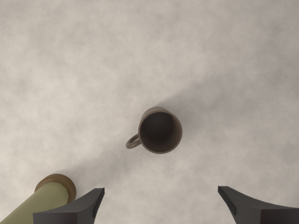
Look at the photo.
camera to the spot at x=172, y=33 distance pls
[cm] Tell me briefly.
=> Somewhere near 42.1cm.
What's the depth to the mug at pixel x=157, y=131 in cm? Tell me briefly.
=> About 43.4cm from the camera.
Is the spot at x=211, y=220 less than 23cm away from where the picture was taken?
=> No
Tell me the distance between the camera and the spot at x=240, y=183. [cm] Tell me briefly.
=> I'd estimate 45.0cm.
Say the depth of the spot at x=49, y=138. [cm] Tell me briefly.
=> Somewhere near 43.7cm.
